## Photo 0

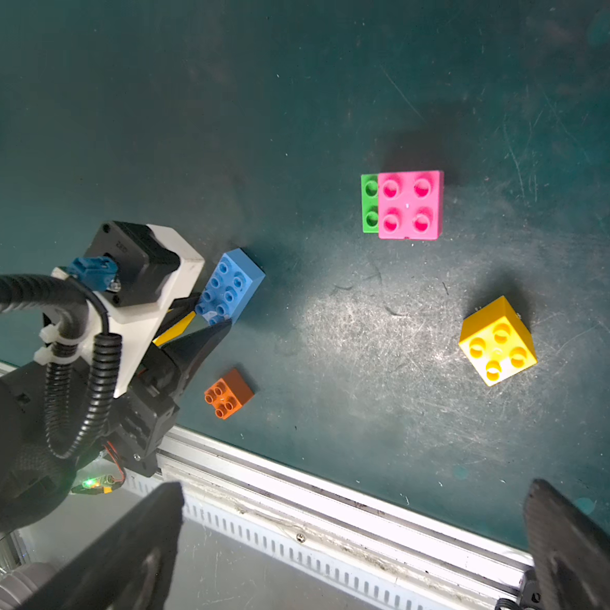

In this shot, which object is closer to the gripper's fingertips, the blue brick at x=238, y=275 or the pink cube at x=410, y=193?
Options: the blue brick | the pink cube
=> the pink cube
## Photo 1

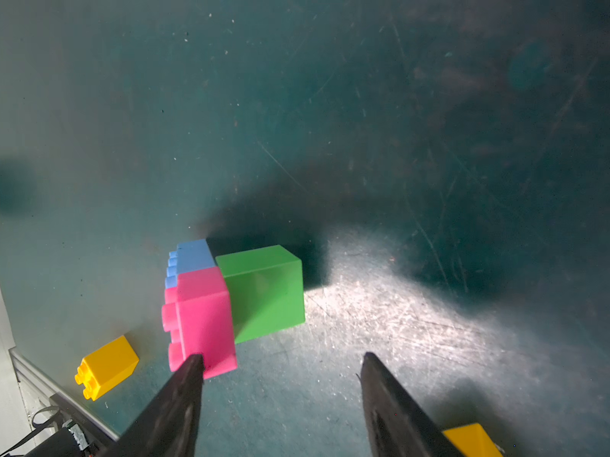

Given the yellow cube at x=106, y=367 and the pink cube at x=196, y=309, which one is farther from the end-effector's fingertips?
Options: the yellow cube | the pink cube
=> the yellow cube
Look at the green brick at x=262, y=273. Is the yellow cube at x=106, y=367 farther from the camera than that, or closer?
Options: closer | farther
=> farther
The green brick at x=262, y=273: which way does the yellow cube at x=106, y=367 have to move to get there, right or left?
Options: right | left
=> right
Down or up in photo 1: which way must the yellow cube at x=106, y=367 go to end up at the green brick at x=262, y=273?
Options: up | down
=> up
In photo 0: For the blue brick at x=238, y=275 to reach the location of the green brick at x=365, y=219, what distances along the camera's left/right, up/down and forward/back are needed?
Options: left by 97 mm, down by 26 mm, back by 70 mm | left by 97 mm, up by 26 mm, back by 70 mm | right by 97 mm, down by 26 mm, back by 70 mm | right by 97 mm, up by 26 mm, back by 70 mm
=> right by 97 mm, up by 26 mm, back by 70 mm
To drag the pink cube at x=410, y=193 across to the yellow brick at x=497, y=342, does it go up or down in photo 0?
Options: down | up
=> down
